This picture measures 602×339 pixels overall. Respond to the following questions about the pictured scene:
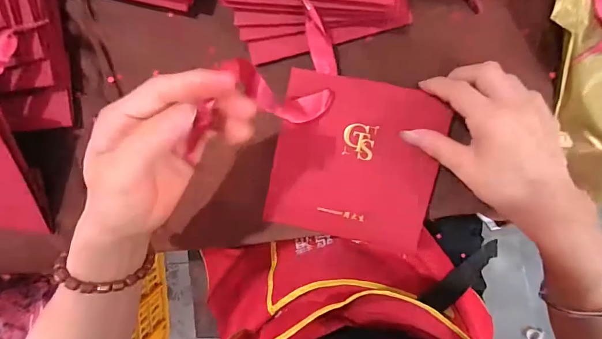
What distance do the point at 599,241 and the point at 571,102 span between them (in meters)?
0.126

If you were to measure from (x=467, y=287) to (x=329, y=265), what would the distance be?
0.506 feet

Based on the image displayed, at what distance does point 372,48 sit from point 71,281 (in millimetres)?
287

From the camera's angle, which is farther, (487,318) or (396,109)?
(487,318)

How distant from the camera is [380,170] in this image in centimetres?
30.1

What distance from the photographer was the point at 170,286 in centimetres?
90.5

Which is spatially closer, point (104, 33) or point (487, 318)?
point (104, 33)

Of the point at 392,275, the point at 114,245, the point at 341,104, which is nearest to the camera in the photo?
the point at 114,245

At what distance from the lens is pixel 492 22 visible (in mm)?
286

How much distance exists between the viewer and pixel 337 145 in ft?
0.990

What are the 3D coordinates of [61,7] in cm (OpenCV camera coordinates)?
(-21.8, -14.7, 31.8)

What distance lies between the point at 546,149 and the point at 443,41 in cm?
12.3

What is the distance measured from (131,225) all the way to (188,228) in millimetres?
130

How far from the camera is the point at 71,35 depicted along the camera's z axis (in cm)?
32.1

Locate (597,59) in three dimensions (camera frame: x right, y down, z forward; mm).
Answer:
(238, -89, 280)

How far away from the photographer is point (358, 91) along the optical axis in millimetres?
299

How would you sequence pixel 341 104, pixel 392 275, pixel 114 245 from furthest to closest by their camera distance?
1. pixel 392 275
2. pixel 341 104
3. pixel 114 245

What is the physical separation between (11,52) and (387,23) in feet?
1.022

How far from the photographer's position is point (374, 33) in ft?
0.969

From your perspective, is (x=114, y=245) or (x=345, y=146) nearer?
(x=114, y=245)

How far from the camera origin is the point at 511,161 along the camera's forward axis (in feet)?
0.766

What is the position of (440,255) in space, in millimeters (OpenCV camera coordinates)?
(155, 96, 388)

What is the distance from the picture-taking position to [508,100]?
239mm
